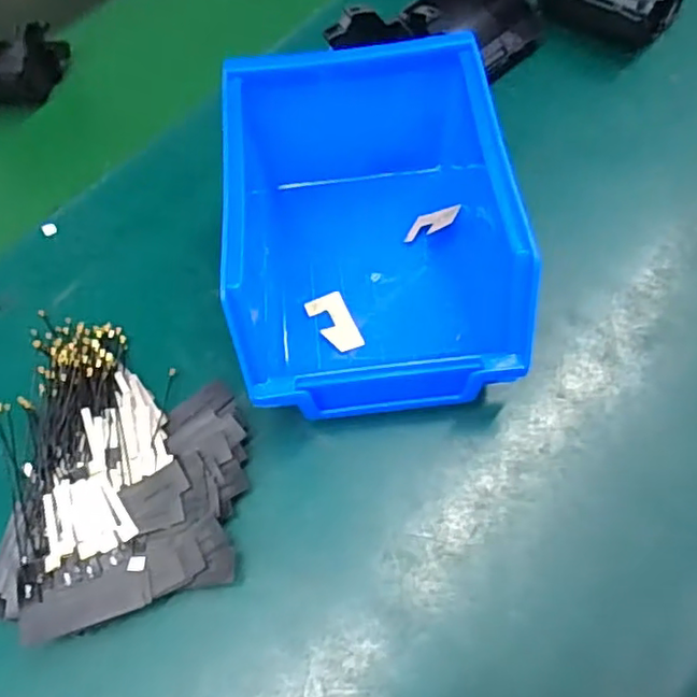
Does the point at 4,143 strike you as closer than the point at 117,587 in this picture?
No

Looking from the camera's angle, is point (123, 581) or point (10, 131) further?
point (10, 131)

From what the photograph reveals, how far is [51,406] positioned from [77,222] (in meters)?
0.109

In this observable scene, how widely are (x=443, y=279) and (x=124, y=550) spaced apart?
173 millimetres

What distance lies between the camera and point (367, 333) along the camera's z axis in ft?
0.948

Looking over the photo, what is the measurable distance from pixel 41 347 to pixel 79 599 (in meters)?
0.112

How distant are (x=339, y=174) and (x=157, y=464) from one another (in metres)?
0.163

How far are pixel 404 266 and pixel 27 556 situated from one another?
0.194 metres

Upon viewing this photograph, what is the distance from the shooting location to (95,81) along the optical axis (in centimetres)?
41.3

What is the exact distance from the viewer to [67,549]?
0.794 feet

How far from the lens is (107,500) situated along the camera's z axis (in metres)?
0.252

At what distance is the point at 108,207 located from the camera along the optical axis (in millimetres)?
337

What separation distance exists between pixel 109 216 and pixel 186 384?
0.355 ft

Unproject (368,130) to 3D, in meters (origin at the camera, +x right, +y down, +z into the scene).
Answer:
(0.009, -0.103, 0.311)

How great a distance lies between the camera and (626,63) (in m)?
0.363

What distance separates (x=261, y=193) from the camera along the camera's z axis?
1.072 feet

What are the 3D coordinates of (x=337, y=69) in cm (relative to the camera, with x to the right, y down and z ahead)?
(-0.5, -12.1, 28.7)

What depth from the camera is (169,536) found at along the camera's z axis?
24.8cm

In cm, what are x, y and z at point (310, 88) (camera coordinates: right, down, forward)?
(-1.7, -11.4, 29.1)

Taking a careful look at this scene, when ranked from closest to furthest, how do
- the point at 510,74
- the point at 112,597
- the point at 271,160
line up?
the point at 112,597 → the point at 271,160 → the point at 510,74

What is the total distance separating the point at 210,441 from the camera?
26.8 centimetres

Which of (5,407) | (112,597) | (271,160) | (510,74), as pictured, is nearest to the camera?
(112,597)

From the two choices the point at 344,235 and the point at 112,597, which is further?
the point at 344,235
